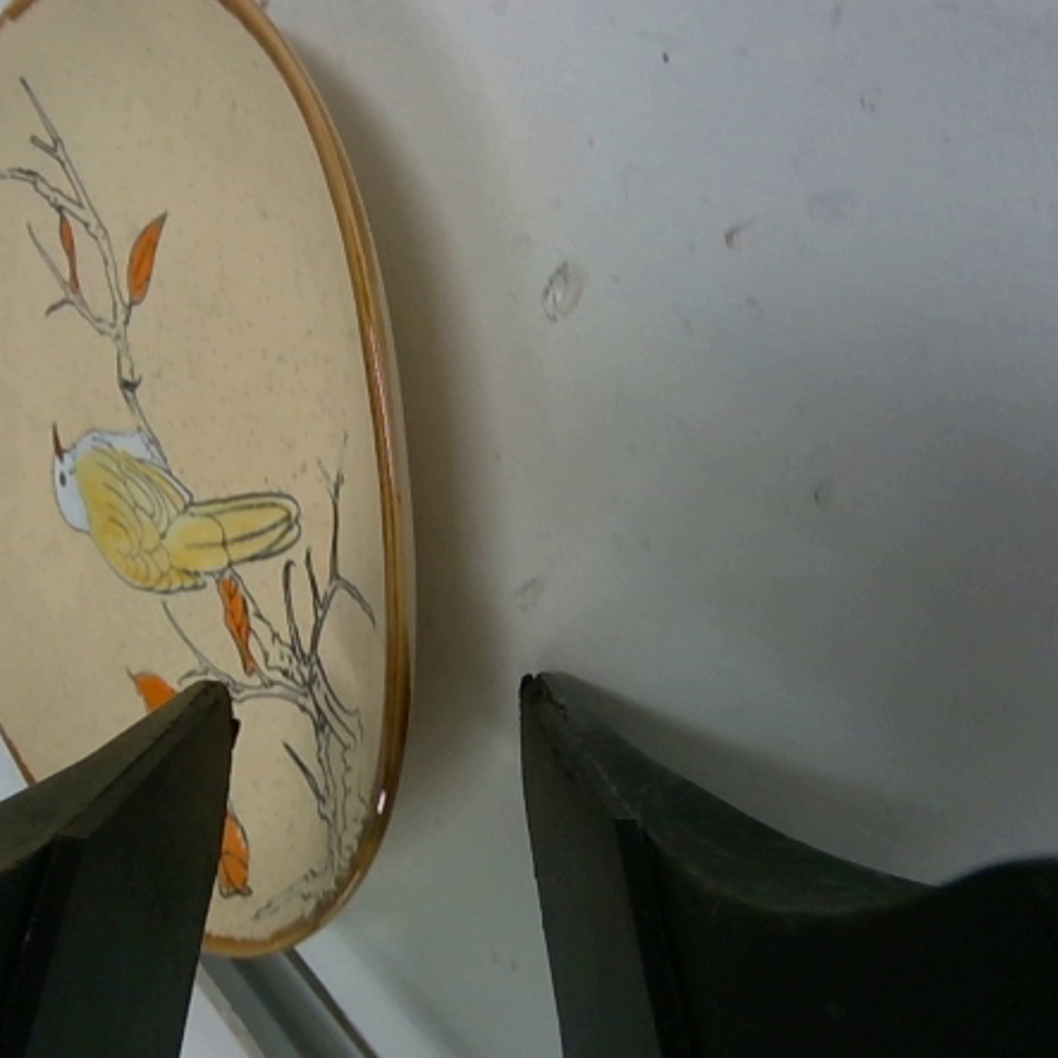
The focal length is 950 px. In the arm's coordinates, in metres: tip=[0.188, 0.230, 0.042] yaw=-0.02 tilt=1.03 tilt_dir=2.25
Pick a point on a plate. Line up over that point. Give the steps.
Plate: at (154, 428)
Going straight down, the gripper lands at: (391, 695)
Gap right in the image: about -0.081 m
Gap up in the image: about 0.042 m
Image right, in the arm's axes = (cos(yaw), sin(yaw)) = (cos(-0.02), sin(-0.02)) = (1.000, -0.020)
Image up, in the arm's axes = (-sin(yaw), cos(yaw)) = (0.020, 1.000)
Move = gap right * image right + gap up * image up = -0.081 * (1.000, -0.020) + 0.042 * (0.020, 1.000) = (-0.080, 0.044) m
Target = tip + move = (0.188, 0.230) + (-0.080, 0.044) = (0.108, 0.274) m
Distance to move = sqrt((-0.080)^2 + 0.044^2) = 0.091 m
Lined up before the move (within 0.02 m)? 0.091 >= 0.02, so no
